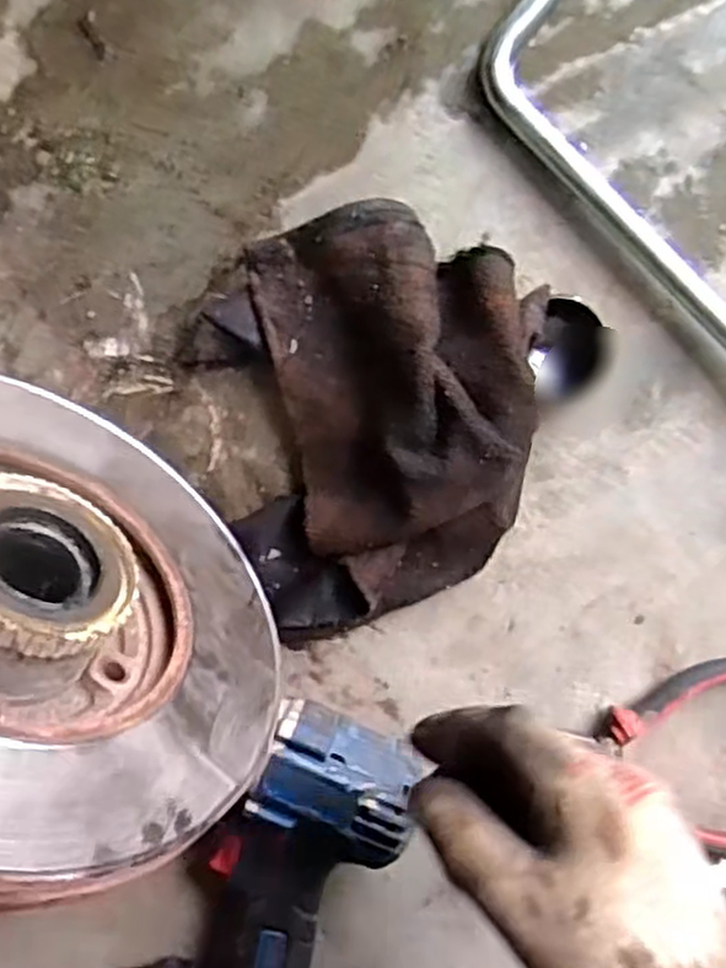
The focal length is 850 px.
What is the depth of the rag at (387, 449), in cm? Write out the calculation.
Opposite edges: (365, 199), (365, 624)
Physical span ~ 22.2 cm
Span in the image = 624 - 199 = 425 px
Distance = focal length * physical span / span in the image = 850 * 22.2 / 425 = 44.4 cm
